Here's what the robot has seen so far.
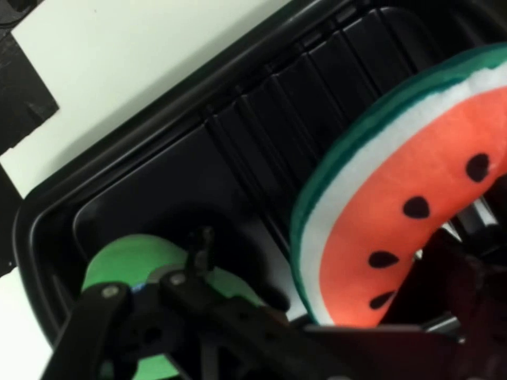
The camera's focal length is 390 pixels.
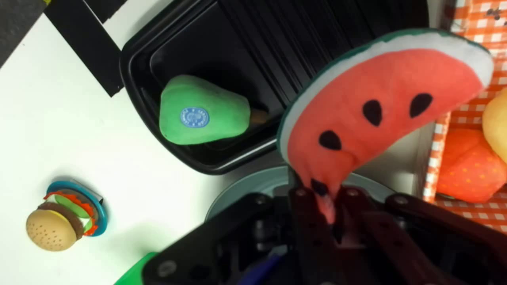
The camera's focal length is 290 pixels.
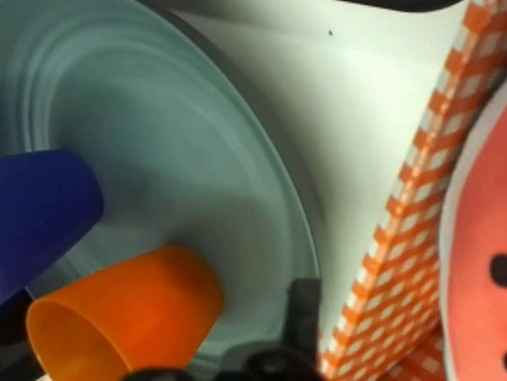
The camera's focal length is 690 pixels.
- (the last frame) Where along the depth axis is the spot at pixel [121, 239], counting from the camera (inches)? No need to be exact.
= 17
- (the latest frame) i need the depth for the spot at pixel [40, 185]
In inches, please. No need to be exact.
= 15
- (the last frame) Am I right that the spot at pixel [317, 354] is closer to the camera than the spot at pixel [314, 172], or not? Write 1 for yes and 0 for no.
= 1
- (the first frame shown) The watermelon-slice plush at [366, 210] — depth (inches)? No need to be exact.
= 5
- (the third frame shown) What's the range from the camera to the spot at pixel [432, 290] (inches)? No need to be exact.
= 9
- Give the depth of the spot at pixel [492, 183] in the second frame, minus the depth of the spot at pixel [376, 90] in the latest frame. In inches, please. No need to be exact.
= -3
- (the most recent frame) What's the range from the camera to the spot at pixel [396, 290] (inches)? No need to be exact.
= 8
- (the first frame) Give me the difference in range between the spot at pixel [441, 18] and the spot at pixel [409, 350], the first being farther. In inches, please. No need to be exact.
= 3
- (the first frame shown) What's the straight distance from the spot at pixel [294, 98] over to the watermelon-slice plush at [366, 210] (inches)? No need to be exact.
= 3
